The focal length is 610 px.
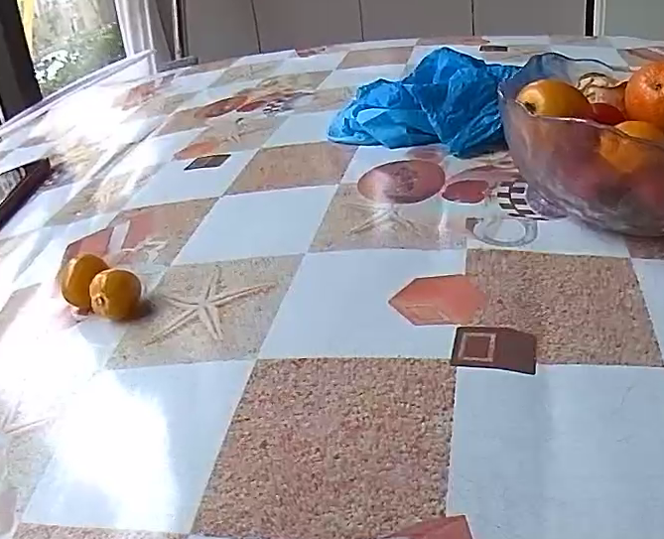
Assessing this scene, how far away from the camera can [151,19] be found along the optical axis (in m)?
1.61

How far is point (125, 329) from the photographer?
0.23 meters

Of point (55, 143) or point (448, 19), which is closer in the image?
point (55, 143)

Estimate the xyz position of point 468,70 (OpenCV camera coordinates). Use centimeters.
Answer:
(6.9, -11.4, 32.4)

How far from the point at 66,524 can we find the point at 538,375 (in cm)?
14.5

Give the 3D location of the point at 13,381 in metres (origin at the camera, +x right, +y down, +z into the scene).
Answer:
(-0.130, 0.035, 0.220)

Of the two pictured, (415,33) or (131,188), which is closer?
(131,188)

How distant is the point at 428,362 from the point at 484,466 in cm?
4.3

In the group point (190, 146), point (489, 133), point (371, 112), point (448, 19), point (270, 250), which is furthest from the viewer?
point (448, 19)

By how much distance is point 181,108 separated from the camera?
0.52 meters

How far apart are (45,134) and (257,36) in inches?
45.94

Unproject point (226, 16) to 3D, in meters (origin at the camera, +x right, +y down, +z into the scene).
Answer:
(-0.314, -0.722, 1.602)

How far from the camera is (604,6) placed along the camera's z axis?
1.29 m

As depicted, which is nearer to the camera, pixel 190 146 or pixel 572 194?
pixel 572 194

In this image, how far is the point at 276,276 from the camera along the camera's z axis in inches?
9.39

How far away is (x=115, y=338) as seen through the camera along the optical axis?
0.23m

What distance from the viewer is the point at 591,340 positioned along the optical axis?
7.00 inches

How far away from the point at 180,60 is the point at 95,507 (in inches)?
60.58

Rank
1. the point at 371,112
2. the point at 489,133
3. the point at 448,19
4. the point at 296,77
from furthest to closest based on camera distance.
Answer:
the point at 448,19 > the point at 296,77 > the point at 371,112 > the point at 489,133

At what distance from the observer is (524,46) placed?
1.783ft

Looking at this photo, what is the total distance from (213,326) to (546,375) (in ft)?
0.39

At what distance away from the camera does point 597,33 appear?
1.36 m
